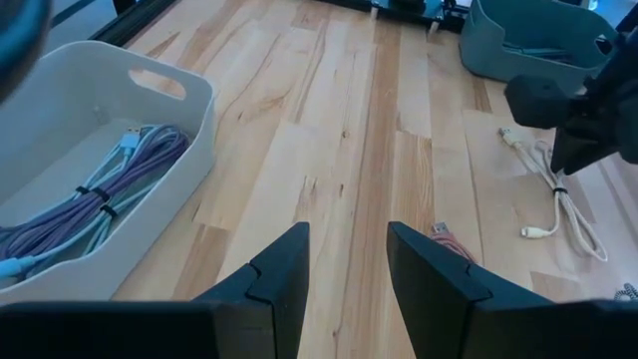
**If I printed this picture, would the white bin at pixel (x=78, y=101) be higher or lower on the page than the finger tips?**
higher

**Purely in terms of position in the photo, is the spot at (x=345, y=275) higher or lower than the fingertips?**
lower

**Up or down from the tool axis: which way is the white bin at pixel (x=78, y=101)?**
up

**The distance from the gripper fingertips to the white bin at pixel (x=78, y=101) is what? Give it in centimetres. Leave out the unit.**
31.1

